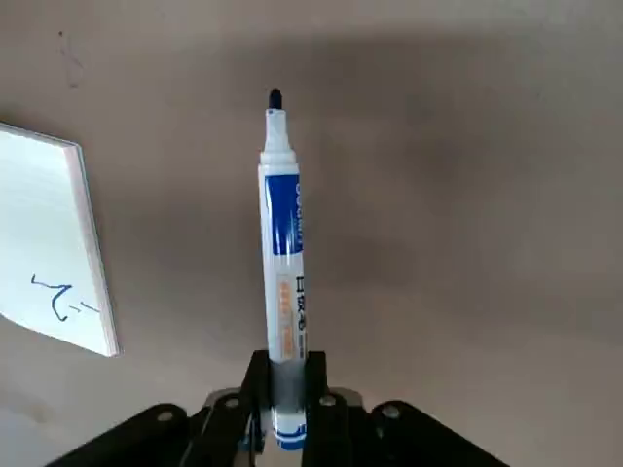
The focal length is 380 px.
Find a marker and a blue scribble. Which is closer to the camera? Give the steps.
Marker: at (277, 170), depth ~ 12.2 cm
Blue scribble: at (63, 287), depth ~ 32.8 cm
Depths: 12.2 < 32.8
Answer: marker
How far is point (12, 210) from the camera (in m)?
0.30
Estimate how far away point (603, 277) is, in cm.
17.8
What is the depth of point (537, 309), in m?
0.20
